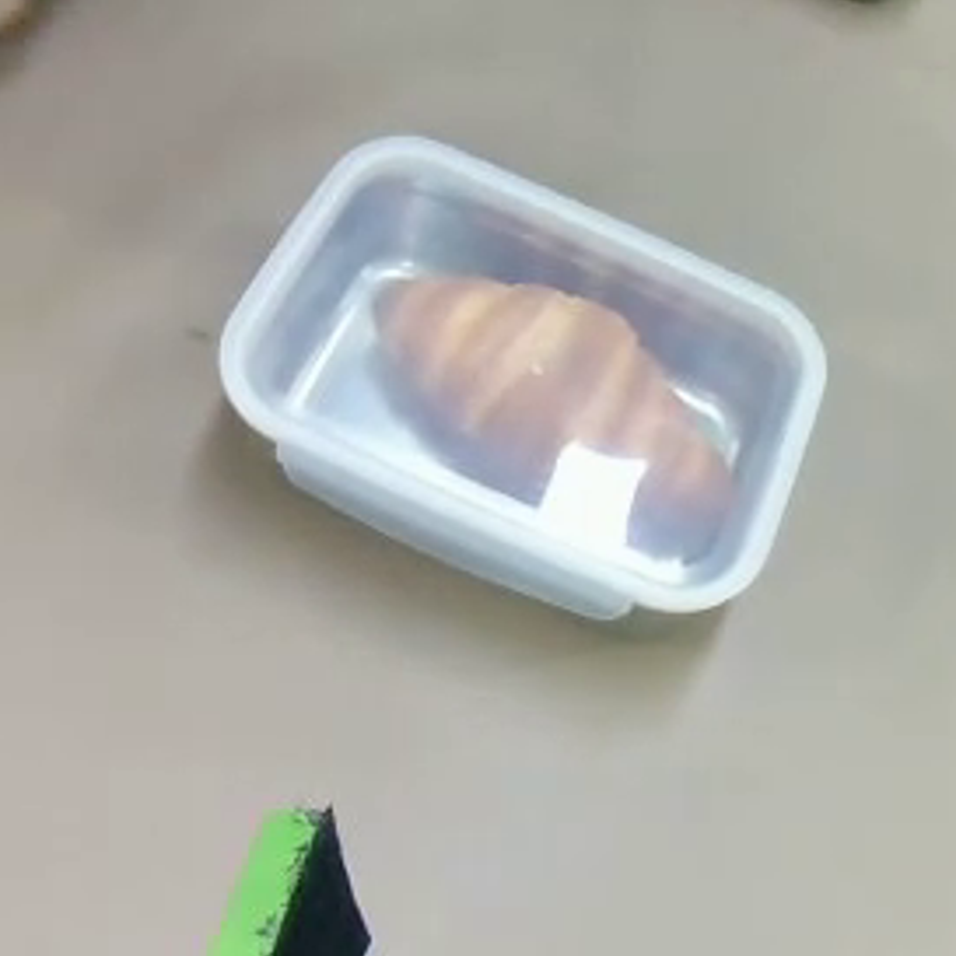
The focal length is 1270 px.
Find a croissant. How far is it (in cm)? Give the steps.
Location: (516, 376)
Opposite edges: (377, 324), (729, 471)
Span in the image = sqrt((729 - 377)^2 + (471 - 324)^2) = 381 px
Physical span ≈ 14.2 cm
Distance from the camera = focal length * physical span / span in the image = 1270 * 14.2 / 381 = 47.3 cm
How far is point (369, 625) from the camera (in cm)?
42.5
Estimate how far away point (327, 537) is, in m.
0.435
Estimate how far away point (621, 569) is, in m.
0.397
